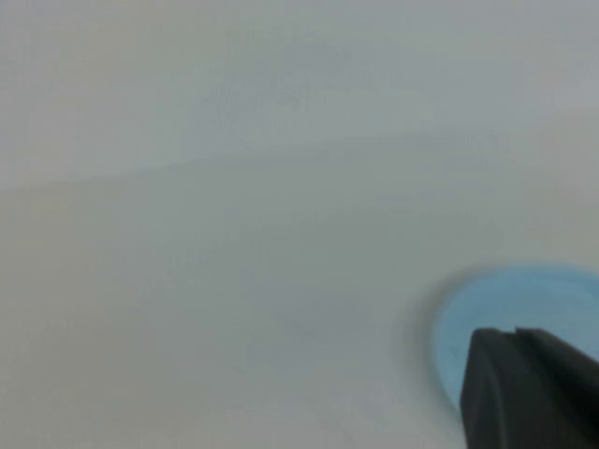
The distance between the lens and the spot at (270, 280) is 0.486 m.
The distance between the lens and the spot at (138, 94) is 0.542 m.
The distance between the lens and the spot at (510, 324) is 0.440 m.
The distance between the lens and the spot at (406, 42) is 0.556 m.
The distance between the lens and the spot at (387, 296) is 0.467 m.
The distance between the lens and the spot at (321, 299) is 0.468 m.
